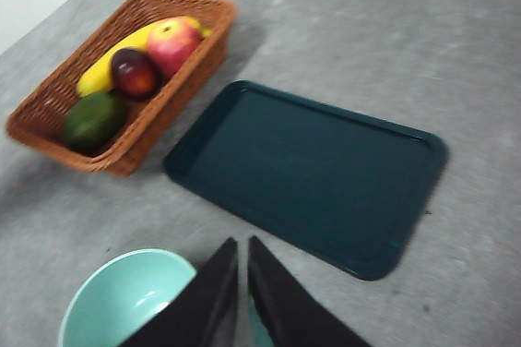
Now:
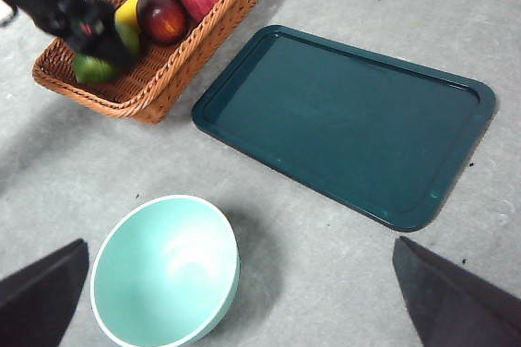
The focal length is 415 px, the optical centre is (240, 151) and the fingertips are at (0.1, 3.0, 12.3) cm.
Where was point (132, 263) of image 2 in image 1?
[101, 319]
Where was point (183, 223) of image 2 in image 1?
[153, 277]
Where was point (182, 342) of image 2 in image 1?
out of view
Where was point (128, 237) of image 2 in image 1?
[98, 293]
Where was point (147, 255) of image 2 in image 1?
[117, 310]
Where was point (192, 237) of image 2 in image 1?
[162, 290]
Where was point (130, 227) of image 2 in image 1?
[99, 282]
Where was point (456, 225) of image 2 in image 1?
[417, 273]
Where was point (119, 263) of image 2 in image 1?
[89, 320]
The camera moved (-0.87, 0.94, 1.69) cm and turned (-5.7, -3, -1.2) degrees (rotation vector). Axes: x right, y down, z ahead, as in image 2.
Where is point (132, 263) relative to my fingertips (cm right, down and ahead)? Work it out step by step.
Same point in image 1: (101, 319)
Lens distortion: small
With the camera's turn undone = (101, 319) rotated by (5.7, 3, 1.2) degrees = (126, 268)
Disparity in x = 126 - 132 = -6 px, too small to triangulate
Depth by eye: about 35.6 cm
Right of the camera = (x - centre x) * depth / focal length = (132 - 240) * 35.6 / 415 = -9.3 cm
Down from the camera = (y - centre y) * depth / focal length = (263 - 151) * 35.6 / 415 = 9.6 cm
From the fingertips = (right, down, depth) - fingertips = (-9.3, 9.6, 35.6) - (0.1, 3.0, 12.3) = (-9.4, 6.6, 23.3) cm
Would the fingertips close on that exact spot? no
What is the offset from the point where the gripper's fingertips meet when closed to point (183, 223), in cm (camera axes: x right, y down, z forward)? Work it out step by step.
Same point in image 1: (153, 277)
Lens distortion: small
With the camera's turn undone = (153, 277) rotated by (5.7, 3, 1.2) degrees = (175, 231)
Disparity in x = 175 - 183 = -8 px, too small to triangulate
Depth by eye: about 36.9 cm
Right of the camera = (x - centre x) * depth / focal length = (183 - 240) * 36.9 / 415 = -5.1 cm
Down from the camera = (y - centre y) * depth / focal length = (223 - 151) * 36.9 / 415 = 6.4 cm
From the fingertips = (right, down, depth) - fingertips = (-5.1, 6.4, 36.9) - (0.1, 3.0, 12.3) = (-5.2, 3.4, 24.6) cm
Would the fingertips close on that exact spot? no
